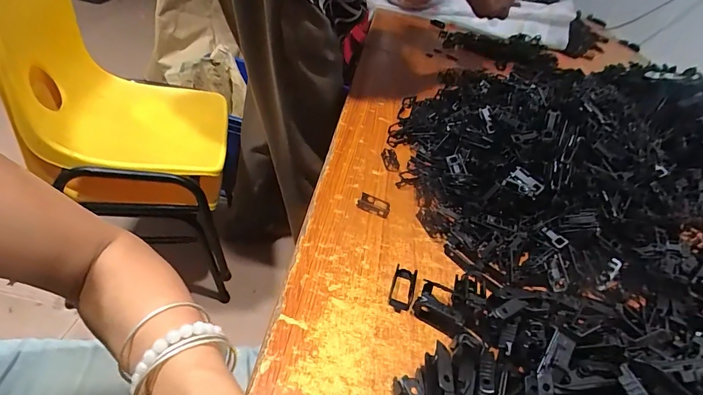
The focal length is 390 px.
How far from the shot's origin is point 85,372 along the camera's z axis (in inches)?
15.11

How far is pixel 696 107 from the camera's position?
68.8 centimetres

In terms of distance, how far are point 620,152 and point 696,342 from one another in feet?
0.751

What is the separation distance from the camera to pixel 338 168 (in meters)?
0.535

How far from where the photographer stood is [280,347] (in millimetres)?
326

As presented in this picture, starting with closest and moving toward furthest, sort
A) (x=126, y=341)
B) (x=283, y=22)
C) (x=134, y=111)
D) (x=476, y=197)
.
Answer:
(x=126, y=341), (x=476, y=197), (x=283, y=22), (x=134, y=111)

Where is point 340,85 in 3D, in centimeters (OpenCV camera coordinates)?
(-1.9, -20.0, 69.9)

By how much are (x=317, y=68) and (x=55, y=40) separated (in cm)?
52.2

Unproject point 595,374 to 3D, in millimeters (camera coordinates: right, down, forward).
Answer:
(201, 146, 322)

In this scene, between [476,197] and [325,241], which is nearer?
[325,241]

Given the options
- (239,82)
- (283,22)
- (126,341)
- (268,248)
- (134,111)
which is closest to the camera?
(126,341)

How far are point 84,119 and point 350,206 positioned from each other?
0.619 metres

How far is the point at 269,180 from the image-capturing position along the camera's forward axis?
1.024 metres

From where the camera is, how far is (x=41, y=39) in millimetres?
739

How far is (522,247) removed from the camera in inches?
17.96

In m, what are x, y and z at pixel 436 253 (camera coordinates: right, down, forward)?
(0.098, 0.064, 0.448)

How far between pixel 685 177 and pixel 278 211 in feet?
2.817

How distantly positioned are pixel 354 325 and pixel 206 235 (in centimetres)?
56.0

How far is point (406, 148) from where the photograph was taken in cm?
60.2

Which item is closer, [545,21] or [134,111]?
[134,111]

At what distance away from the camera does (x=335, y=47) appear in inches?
26.59

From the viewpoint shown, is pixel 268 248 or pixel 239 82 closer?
pixel 268 248

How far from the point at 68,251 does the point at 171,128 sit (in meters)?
0.666
